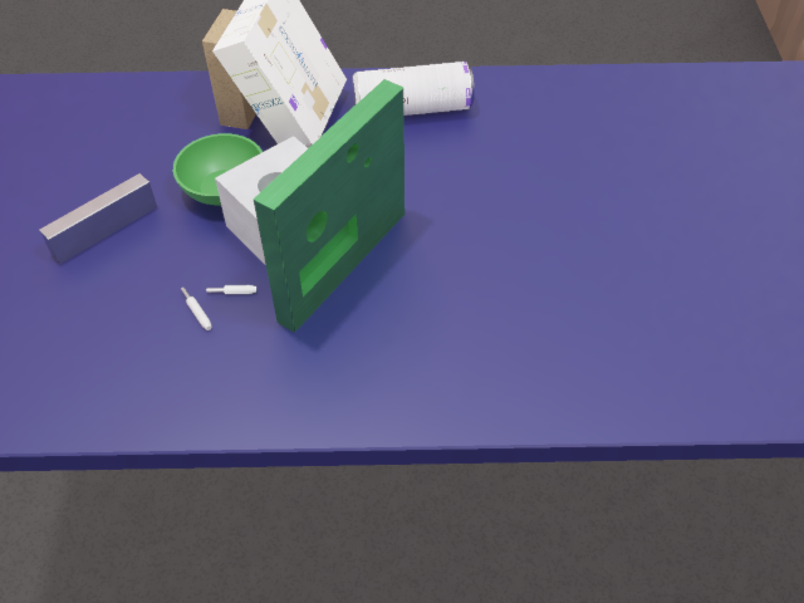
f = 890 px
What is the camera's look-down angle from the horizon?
52 deg.
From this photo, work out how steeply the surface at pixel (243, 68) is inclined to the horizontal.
90 deg.
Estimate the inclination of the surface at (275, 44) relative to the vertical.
26 deg.
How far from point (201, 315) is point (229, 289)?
40 mm.
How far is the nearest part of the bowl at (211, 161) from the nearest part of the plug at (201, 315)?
100 mm.
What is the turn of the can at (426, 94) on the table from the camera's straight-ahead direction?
82 deg.
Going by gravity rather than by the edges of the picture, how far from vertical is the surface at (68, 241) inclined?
0 deg.
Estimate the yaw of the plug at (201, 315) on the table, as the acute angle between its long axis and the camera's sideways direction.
56 deg.
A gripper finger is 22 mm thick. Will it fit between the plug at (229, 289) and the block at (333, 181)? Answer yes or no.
Yes.
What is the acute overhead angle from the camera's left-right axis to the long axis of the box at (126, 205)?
43 deg.
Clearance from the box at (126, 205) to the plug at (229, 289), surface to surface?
131 mm.
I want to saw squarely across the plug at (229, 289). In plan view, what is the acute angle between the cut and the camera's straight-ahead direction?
1 deg.
